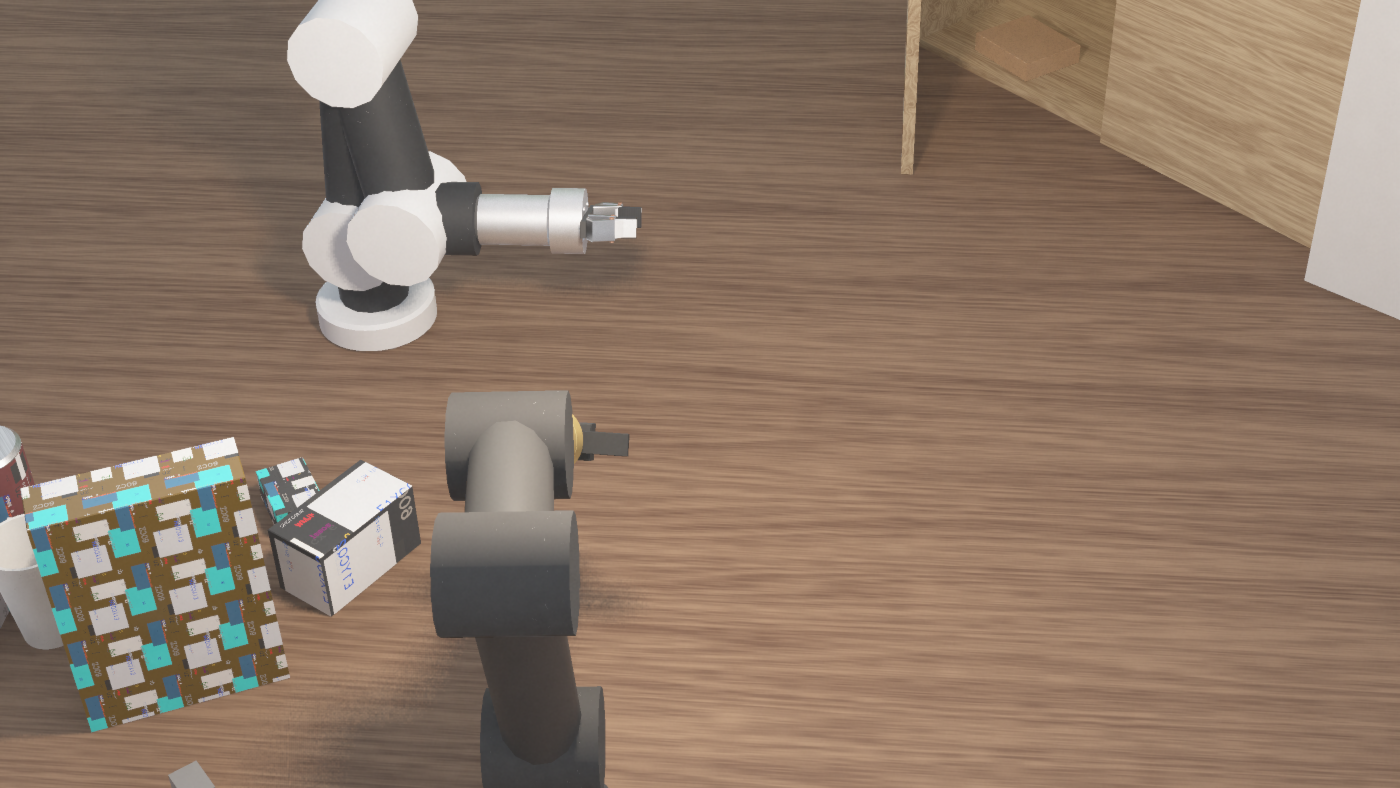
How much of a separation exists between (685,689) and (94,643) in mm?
496

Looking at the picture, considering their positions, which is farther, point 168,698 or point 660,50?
point 660,50

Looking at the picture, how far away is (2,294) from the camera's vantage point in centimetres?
217.8

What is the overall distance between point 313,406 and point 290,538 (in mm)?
294

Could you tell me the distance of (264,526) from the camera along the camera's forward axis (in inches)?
73.21

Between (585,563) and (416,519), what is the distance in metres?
0.164

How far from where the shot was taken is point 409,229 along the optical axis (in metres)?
1.923

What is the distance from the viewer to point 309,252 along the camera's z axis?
6.616ft

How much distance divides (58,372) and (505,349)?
474mm

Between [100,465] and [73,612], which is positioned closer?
[73,612]

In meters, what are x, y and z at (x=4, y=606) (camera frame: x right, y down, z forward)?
(-0.633, 0.193, 1.765)

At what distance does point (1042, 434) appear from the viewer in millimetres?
1938

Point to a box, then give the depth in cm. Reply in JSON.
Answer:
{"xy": [157, 582], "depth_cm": 158.8}

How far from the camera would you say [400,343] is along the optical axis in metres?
2.074

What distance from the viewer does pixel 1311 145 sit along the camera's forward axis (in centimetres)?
211.6

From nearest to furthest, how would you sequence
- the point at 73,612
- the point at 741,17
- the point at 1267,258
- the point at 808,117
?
the point at 73,612 < the point at 1267,258 < the point at 808,117 < the point at 741,17

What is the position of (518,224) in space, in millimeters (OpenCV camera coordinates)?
(-182, -170, 1951)

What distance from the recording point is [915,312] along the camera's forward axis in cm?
210.6
